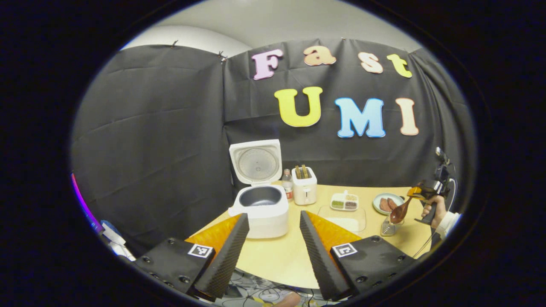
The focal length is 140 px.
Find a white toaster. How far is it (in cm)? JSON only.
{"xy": [303, 191], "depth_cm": 72.7}
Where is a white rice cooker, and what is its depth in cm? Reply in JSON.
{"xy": [261, 209], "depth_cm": 49.0}
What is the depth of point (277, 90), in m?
0.99
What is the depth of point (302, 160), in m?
1.06
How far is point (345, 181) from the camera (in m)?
0.96
